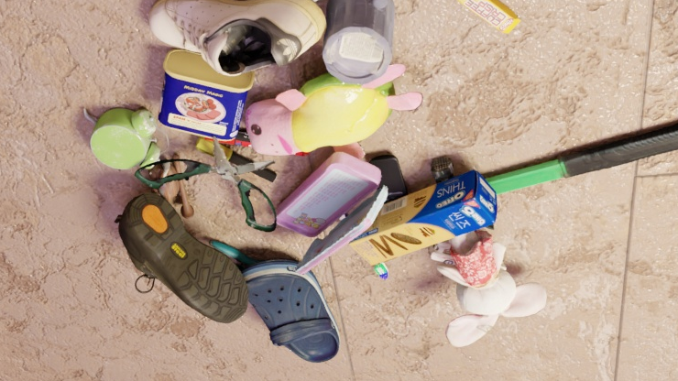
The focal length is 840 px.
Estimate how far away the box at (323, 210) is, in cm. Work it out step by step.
Opposite edges: (296, 273), (384, 187)
True size parallel to the image plane: about 16.7 cm
Size in pixels = sqrt((384 - 296)^2 + (273 - 187)^2) = 123 px
Distance from the camera = focal length * true size / size in pixels = 840 * 16.7 / 123 = 114.0 cm
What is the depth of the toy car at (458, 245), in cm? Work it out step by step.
Opposite edges: (432, 248), (504, 249)
True size parallel to the image plane: about 10.5 cm
Size in pixels = sqrt((504 - 432)^2 + (249 - 248)^2) = 72 px
Distance from the camera = focal length * true size / size in pixels = 840 * 10.5 / 72 = 122.5 cm
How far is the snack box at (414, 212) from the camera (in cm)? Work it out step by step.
Opposite edges: (349, 244), (495, 191)
True size parallel to the image plane: about 21.3 cm
Size in pixels = sqrt((495 - 349)^2 + (244 - 191)^2) = 155 px
Distance from the camera = focal length * true size / size in pixels = 840 * 21.3 / 155 = 115.4 cm
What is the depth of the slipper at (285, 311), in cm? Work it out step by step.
Opposite edges: (269, 260), (316, 362)
True size parallel to the image plane: about 17.5 cm
Size in pixels = sqrt((316 - 269)^2 + (362 - 260)^2) = 112 px
Distance from the camera = focal length * true size / size in pixels = 840 * 17.5 / 112 = 131.2 cm
